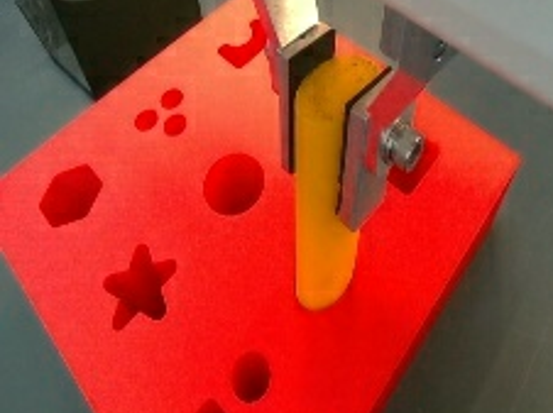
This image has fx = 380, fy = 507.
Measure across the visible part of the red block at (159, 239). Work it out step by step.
Actual size ~ 23.4 cm
Opposite edges: (28, 160), (395, 381)
Size in pixels = sqrt((395 - 28)**2 + (381 - 160)**2) = 428 px
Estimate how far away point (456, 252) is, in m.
0.195
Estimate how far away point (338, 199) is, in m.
0.138
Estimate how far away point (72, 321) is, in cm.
18.5
